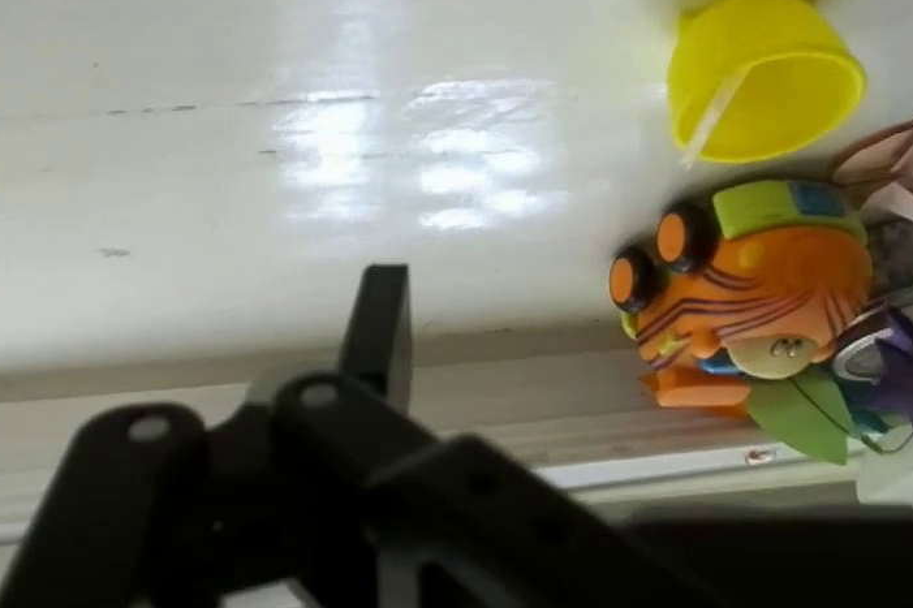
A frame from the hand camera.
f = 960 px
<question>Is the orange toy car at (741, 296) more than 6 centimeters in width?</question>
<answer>yes</answer>
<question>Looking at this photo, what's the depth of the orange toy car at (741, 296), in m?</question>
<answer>roughly 0.388 meters</answer>
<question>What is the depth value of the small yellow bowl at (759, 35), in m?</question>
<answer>roughly 0.270 meters</answer>
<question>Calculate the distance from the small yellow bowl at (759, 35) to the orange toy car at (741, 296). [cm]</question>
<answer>roughly 15.0 centimeters</answer>
